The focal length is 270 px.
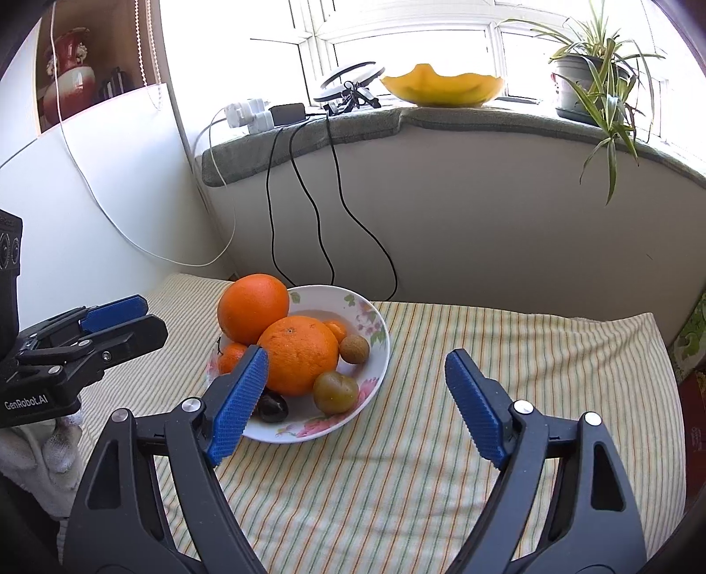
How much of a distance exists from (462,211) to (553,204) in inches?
5.59

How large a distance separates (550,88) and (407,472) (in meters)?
1.23

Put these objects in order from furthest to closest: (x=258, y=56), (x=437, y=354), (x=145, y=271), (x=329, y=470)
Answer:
(x=258, y=56) → (x=145, y=271) → (x=437, y=354) → (x=329, y=470)

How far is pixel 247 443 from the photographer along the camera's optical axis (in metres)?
0.20

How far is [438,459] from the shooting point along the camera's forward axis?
16.4 cm

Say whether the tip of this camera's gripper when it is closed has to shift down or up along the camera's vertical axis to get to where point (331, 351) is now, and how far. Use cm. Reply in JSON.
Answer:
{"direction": "down", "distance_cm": 2.2}

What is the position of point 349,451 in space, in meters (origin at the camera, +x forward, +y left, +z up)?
(0.184, 0.004, -0.136)

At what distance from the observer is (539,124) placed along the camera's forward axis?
24.5 cm

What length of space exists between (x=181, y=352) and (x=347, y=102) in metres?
0.52

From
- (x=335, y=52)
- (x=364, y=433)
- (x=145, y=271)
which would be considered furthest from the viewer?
(x=335, y=52)

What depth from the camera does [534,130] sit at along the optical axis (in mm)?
253

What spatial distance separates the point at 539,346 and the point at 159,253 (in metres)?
0.64

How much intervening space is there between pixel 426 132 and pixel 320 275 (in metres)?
0.32

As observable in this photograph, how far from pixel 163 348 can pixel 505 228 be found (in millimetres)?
523

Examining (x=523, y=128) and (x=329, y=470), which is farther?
(x=523, y=128)

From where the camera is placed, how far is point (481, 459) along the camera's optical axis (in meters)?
0.15

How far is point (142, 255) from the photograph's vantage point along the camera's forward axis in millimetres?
413

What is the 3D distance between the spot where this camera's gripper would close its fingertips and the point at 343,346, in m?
0.10

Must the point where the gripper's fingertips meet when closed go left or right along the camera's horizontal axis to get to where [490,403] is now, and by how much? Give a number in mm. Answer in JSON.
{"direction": "right", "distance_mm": 43}

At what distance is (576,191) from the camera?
0.27 meters

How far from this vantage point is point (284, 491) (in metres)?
0.16

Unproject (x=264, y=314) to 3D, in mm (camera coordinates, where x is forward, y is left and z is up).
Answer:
(235, 81, -32)

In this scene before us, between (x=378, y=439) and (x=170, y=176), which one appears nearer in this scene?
(x=378, y=439)

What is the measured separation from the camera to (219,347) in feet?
0.82

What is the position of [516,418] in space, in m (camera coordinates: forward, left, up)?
(0.066, -0.051, -0.044)

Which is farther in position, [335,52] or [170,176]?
[335,52]

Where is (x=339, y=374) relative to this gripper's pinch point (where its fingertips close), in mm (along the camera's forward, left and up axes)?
(63, 13, -35)
